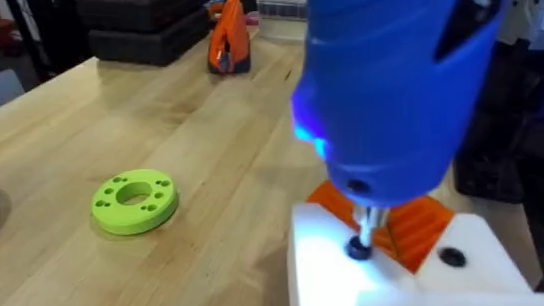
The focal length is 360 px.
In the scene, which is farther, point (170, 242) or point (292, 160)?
point (292, 160)

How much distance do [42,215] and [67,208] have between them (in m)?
0.025

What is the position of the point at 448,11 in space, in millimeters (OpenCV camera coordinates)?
(43, -35, 90)

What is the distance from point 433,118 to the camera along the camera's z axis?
0.340 feet

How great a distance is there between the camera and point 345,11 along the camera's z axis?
0.310ft

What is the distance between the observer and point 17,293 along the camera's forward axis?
321mm

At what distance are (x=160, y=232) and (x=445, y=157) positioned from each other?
0.320m

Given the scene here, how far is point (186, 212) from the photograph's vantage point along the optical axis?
1.308 ft

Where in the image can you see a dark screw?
(360, 248)

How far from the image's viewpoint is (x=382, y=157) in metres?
0.112

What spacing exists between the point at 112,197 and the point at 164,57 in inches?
15.72

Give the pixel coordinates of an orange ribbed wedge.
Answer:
(414,227)

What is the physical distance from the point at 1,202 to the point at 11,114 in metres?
0.226

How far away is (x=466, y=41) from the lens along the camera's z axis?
0.306ft

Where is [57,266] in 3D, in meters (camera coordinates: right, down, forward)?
(-0.202, 0.107, 0.344)

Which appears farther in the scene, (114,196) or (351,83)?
(114,196)

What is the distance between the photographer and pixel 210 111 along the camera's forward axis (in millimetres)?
581

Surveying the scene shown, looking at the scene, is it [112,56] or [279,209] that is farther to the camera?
[112,56]

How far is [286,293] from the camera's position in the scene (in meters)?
0.317
